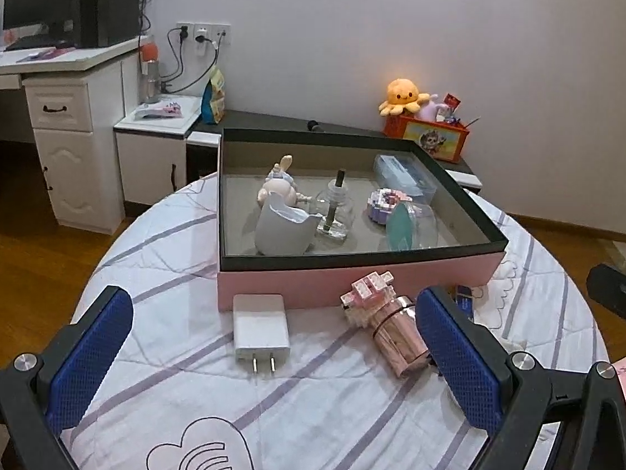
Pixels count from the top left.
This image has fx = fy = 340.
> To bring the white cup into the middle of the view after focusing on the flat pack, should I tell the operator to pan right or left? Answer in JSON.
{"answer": "left"}
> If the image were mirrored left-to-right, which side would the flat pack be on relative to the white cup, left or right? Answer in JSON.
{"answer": "left"}
